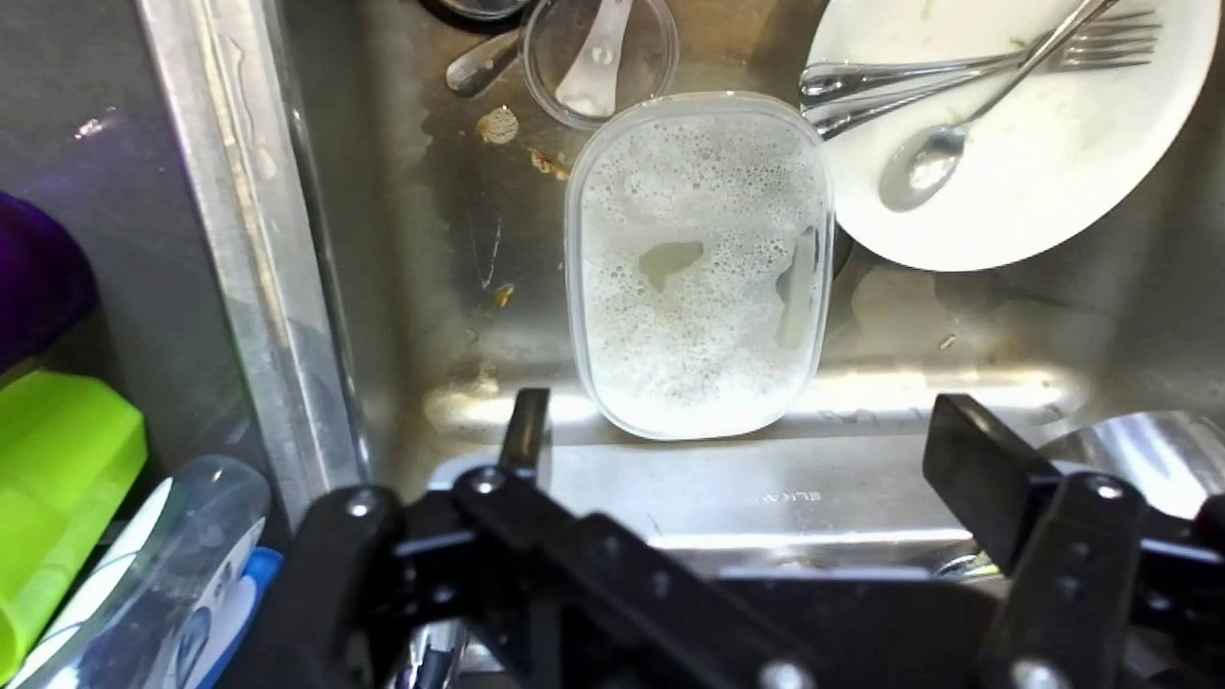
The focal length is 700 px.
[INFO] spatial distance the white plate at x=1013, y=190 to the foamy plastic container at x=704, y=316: 20 centimetres
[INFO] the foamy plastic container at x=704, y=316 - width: 16 centimetres
